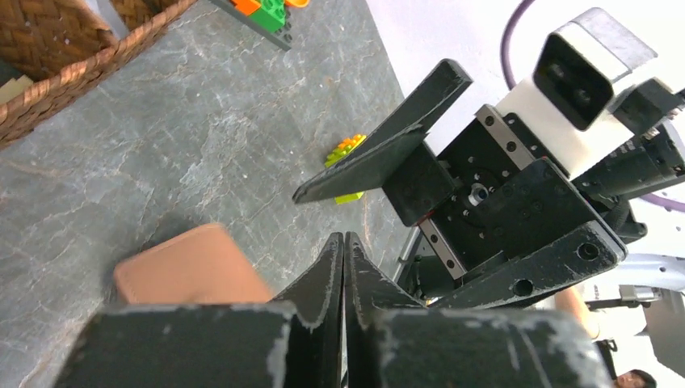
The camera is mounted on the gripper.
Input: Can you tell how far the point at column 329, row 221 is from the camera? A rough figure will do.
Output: approximately 0.39 m
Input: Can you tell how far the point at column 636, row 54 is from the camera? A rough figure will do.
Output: approximately 0.14 m
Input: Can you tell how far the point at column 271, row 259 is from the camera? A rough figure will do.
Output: approximately 0.31 m
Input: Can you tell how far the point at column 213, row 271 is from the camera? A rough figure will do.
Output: approximately 0.23 m
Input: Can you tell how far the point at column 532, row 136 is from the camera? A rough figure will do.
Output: approximately 0.19 m
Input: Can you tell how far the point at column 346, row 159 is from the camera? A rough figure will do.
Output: approximately 0.20 m
